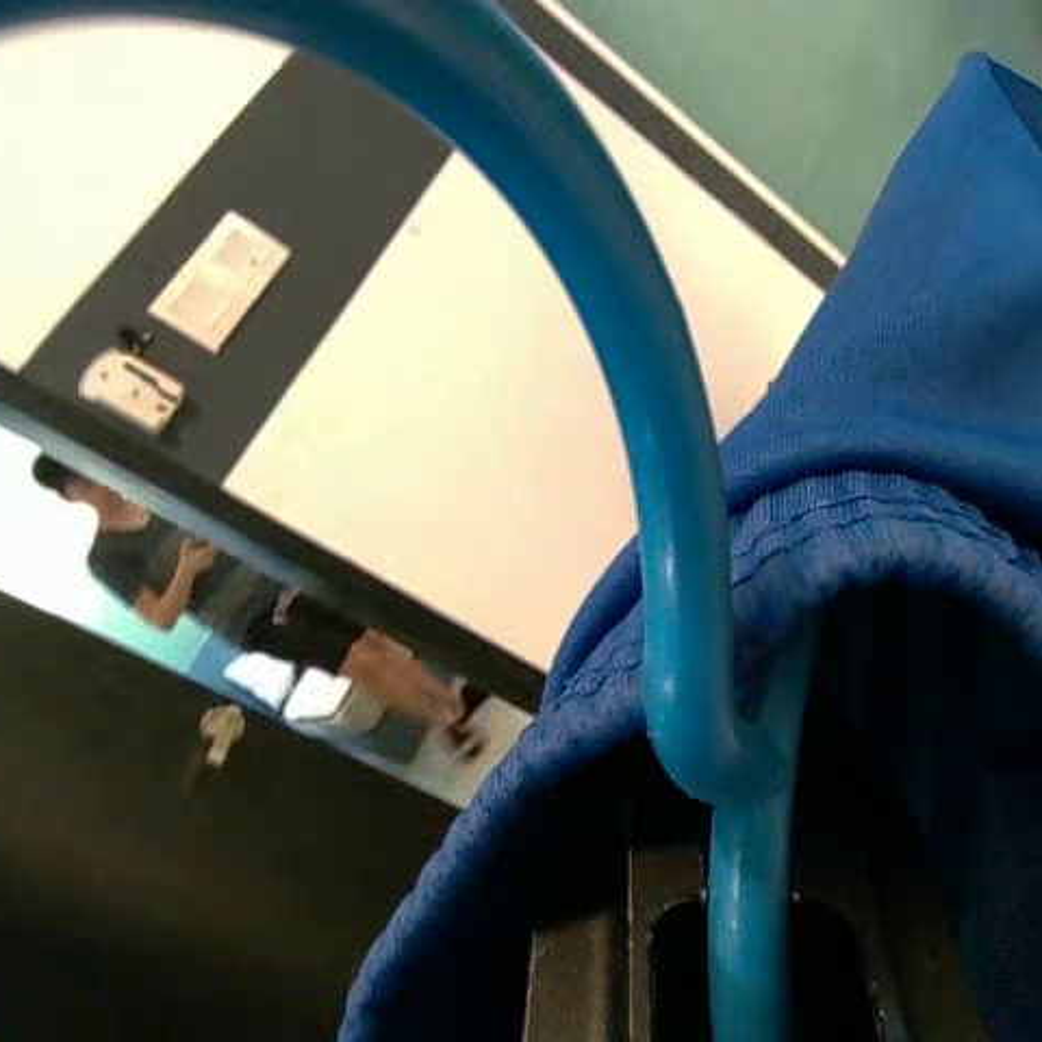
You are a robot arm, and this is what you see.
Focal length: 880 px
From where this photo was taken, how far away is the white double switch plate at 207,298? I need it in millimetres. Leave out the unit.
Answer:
972
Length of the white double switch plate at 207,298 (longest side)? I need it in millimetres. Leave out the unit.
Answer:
153
